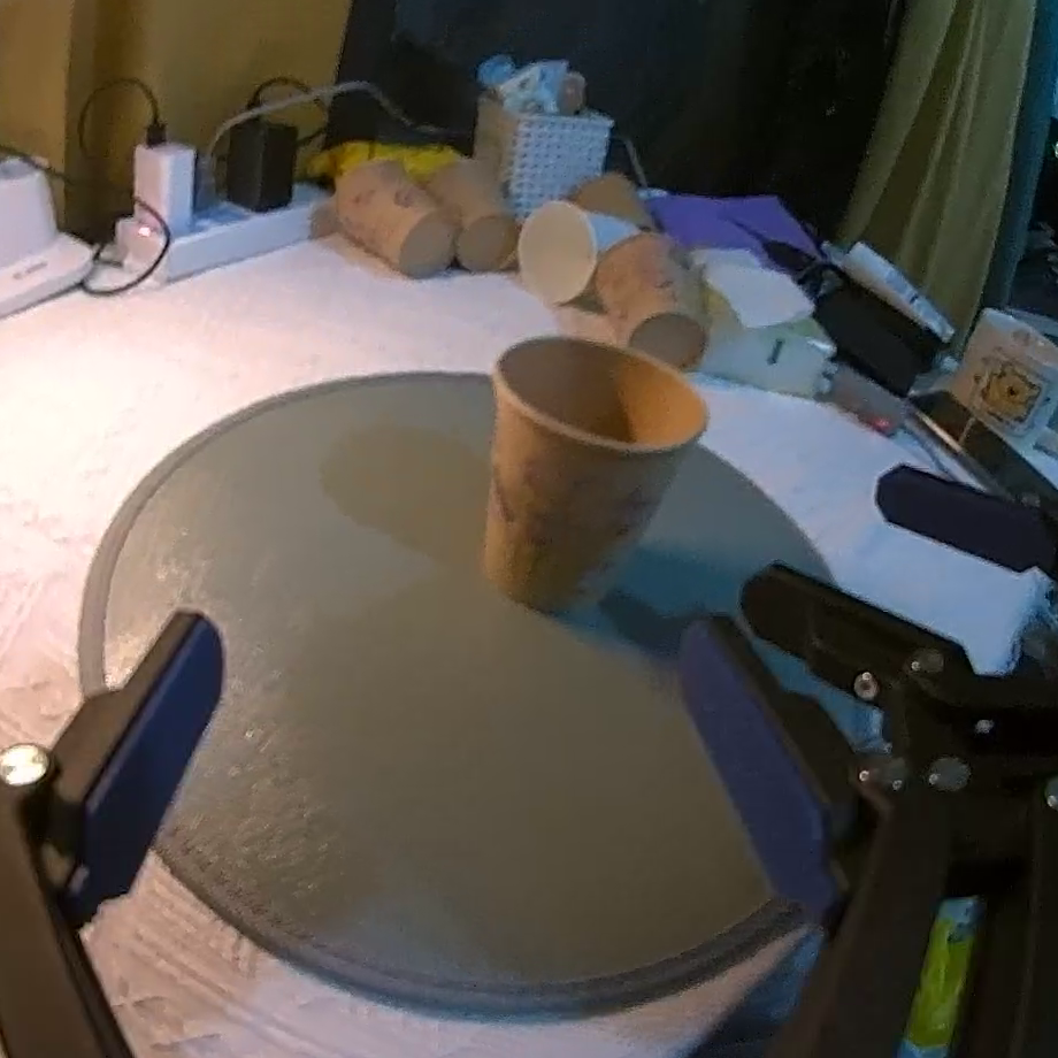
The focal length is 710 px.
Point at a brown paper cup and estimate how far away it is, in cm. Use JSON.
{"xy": [613, 407], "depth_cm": 26.4}
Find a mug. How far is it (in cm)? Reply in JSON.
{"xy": [1016, 376], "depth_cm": 40.6}
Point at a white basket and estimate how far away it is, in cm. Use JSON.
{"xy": [543, 158], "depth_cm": 56.6}
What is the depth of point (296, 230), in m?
0.525
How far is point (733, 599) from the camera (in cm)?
27.3
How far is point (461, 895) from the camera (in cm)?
16.4
